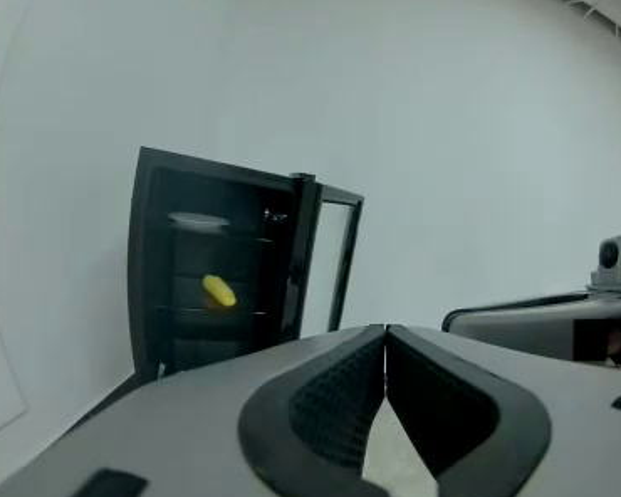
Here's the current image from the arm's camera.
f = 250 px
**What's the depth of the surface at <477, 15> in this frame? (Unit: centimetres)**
82.4 cm

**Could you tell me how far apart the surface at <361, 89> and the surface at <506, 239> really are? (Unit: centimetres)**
109.0 cm

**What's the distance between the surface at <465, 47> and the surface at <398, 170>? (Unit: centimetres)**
80.2 cm

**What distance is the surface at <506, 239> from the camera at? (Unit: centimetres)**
107.8 cm

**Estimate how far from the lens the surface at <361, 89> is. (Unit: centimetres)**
103.7 cm

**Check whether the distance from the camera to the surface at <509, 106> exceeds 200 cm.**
No

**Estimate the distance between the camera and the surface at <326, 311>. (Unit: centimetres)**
99.0 cm

